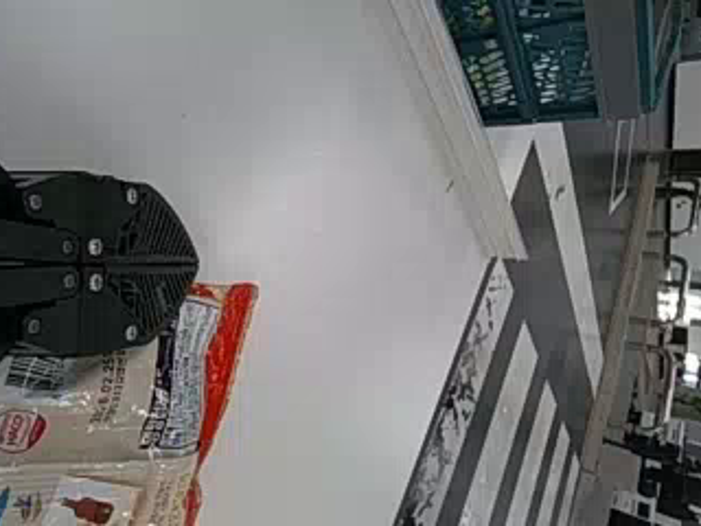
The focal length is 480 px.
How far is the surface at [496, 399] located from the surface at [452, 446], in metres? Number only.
0.61
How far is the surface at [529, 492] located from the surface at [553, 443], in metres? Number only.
0.65
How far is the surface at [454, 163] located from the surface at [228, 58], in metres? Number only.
0.26
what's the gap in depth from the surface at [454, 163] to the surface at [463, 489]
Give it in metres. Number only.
2.20
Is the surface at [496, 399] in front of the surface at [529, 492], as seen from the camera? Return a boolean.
True
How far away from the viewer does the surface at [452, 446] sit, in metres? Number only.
2.46
